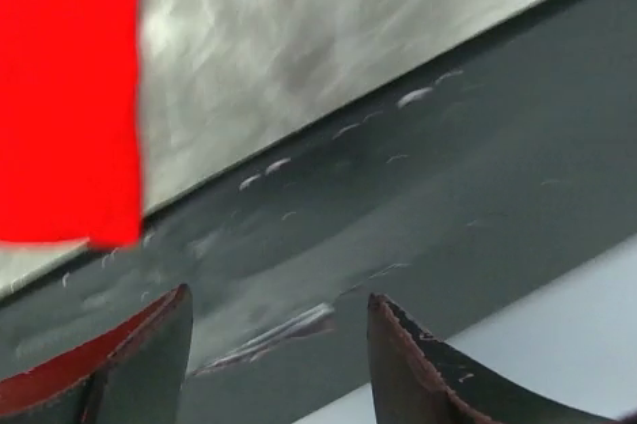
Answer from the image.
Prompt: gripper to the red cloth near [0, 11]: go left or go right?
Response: left

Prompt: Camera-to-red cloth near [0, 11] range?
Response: 14.3 cm

